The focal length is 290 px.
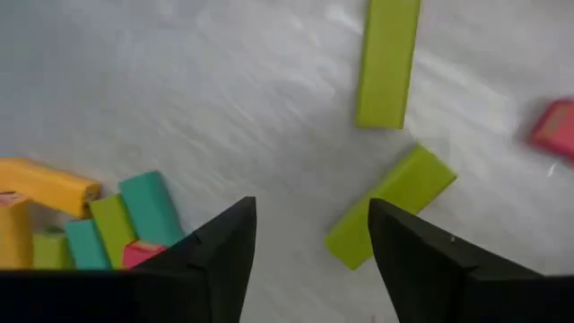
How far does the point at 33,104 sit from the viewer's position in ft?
0.721

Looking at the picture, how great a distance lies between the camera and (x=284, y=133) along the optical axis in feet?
0.589

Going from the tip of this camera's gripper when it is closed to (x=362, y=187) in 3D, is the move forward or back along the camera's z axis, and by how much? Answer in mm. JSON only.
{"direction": "forward", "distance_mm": 65}

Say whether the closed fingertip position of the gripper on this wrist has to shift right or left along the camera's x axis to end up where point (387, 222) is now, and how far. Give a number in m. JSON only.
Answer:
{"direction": "right", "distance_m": 0.022}

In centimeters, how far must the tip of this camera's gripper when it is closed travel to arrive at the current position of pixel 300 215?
7.8

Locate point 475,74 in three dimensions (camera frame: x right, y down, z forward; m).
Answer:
(0.100, -0.046, 0.152)

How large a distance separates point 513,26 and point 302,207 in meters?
0.148

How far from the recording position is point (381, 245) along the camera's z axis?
0.100 meters

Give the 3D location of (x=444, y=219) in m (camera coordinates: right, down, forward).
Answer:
(0.091, 0.033, 0.167)

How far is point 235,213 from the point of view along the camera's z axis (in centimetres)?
8.8

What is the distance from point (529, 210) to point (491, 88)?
70 millimetres

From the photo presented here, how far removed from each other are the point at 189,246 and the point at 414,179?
0.125 m

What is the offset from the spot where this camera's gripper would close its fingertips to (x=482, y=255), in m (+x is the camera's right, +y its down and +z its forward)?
(0.033, 0.002, -0.046)

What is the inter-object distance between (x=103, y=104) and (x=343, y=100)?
6.61 inches

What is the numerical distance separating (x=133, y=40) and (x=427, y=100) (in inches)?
7.44

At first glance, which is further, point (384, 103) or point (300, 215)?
point (300, 215)

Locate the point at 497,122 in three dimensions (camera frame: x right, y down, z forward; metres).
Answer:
(0.112, -0.021, 0.154)

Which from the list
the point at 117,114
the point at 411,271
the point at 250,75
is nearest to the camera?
the point at 411,271

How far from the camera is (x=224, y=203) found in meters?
0.196

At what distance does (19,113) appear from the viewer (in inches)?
8.83

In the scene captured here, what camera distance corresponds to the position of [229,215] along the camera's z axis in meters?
0.086

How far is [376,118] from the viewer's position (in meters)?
0.153

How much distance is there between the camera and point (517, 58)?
0.147 meters

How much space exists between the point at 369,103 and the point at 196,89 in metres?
0.109

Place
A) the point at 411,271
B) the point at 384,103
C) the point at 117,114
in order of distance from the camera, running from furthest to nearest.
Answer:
1. the point at 117,114
2. the point at 384,103
3. the point at 411,271

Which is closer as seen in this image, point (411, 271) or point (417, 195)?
point (411, 271)
